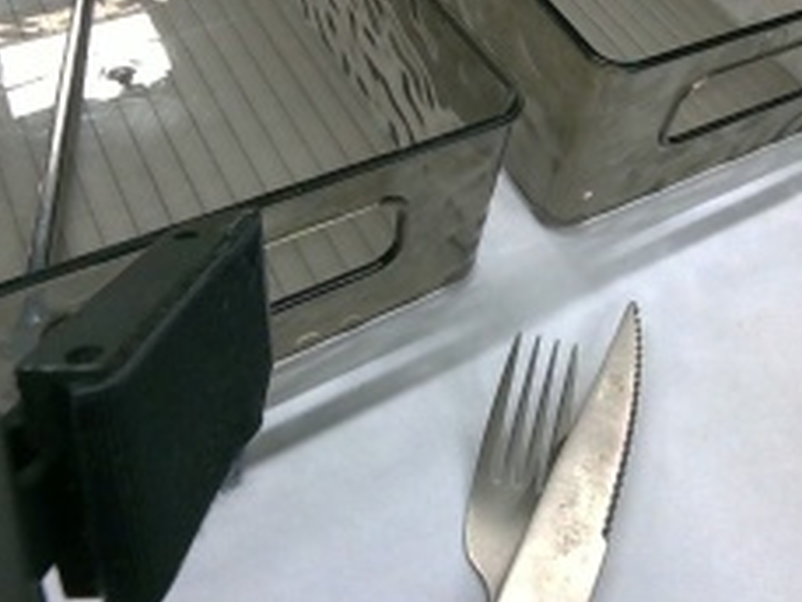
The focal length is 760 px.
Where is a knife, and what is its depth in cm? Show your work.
Pixel: (562, 554)
Opposite edges: (557, 456), (618, 482)
Apparent span = sqrt((618 - 557)^2 + (482 - 456)^2) = 66 px
Physical span: about 1.7 cm
Depth = focal length * physical span / apparent span = 760 * 1.7 / 66 = 19.6 cm
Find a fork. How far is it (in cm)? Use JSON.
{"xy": [527, 439], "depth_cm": 21.5}
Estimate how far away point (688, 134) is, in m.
0.258
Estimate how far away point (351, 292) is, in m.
0.207
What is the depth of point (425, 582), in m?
0.187
